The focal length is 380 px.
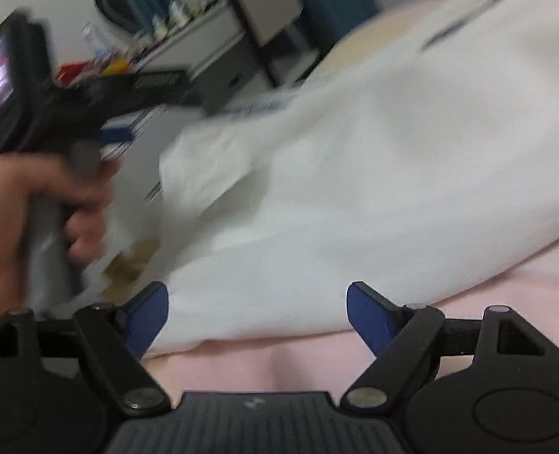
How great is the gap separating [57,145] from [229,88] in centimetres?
168.7

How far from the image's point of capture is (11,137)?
201 millimetres

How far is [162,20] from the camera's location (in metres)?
1.57

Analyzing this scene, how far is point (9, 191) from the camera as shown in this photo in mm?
195

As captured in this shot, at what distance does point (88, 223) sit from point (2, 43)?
14.3cm

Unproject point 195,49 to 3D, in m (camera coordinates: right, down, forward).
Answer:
(-0.304, -0.649, 1.269)

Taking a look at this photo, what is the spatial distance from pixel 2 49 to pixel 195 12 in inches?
65.65

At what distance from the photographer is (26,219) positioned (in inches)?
8.50

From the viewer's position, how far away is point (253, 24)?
3.853 feet

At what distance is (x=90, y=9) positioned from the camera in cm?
131.8

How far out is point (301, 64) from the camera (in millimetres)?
1496

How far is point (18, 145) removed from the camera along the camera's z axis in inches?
8.12

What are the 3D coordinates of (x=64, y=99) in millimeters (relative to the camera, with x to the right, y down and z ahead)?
(-140, -83, 211)

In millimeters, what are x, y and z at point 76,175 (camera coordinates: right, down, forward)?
(-137, -34, 231)

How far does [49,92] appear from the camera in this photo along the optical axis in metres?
0.20
